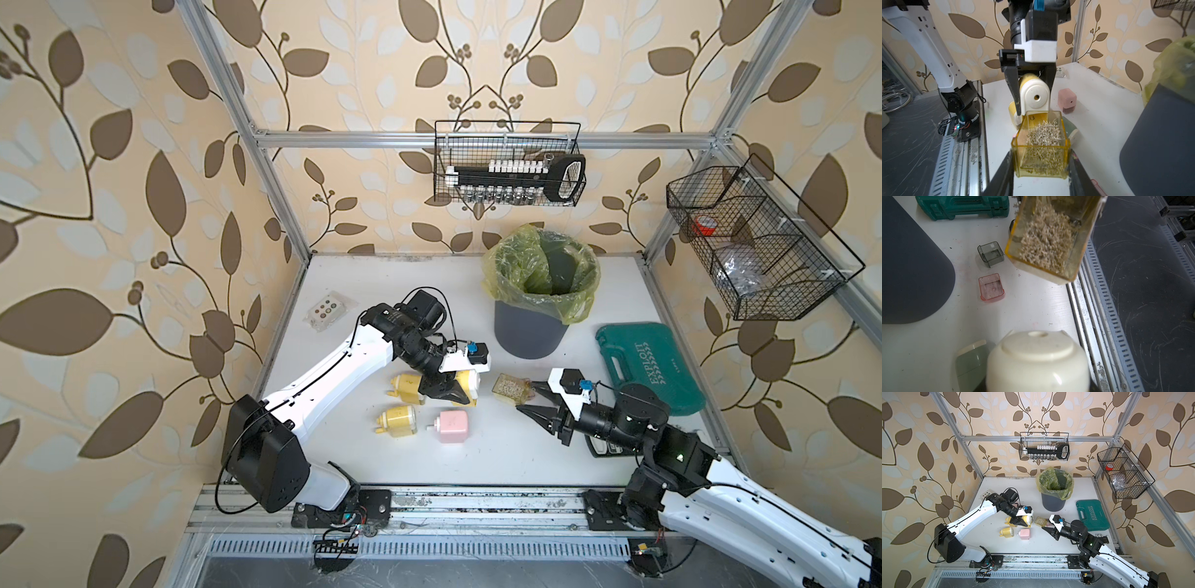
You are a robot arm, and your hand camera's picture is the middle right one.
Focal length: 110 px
In this image, the depth of the grey tray at <990, 254> is roughly 32.0 centimetres.
The estimated depth of the pink tray at <990, 288> from the camera is 29.5 centimetres.
The breadth of the pink tray at <990, 288> is about 5.7 centimetres.
The range from the camera to the green sharpener at <971, 360> is 17.6 centimetres.
